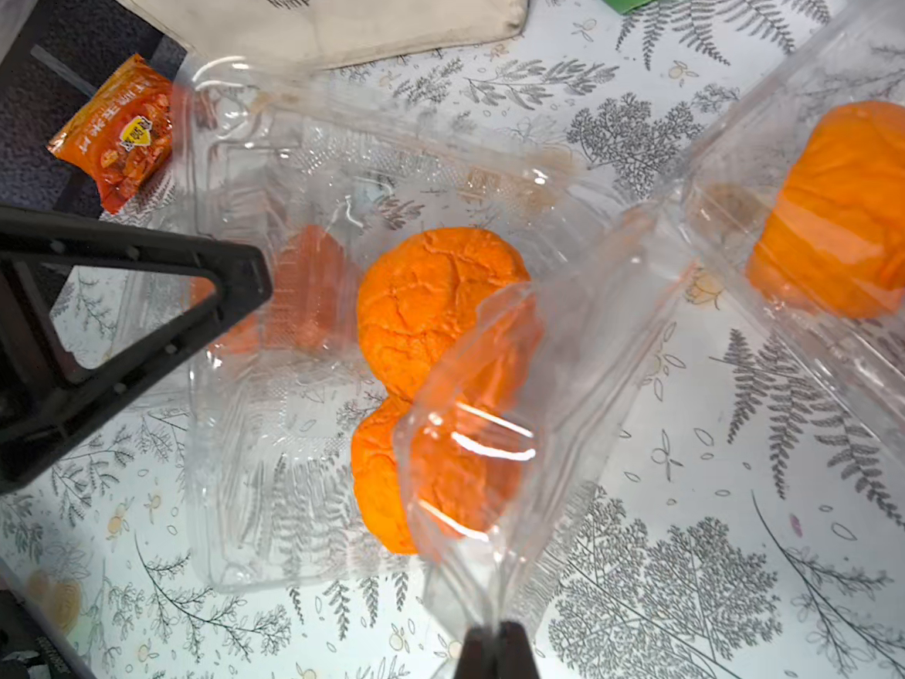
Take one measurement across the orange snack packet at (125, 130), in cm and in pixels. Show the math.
Real size ≈ 10.8 cm
Opposite edges: (86, 173), (170, 84)
Apparent size = √((170 - 86)² + (173 - 84)²) = 122 px
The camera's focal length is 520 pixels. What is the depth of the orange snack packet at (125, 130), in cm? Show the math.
Distance = focal length × real size / apparent size = 520 × 10.8 / 122 = 46.0 cm
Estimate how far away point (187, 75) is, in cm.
52.3
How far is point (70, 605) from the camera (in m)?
0.367
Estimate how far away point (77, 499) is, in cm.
39.9
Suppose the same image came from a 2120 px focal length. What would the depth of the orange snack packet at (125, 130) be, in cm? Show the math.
Distance = focal length × real size / apparent size = 2120 × 10.8 / 122 = 187.7 cm
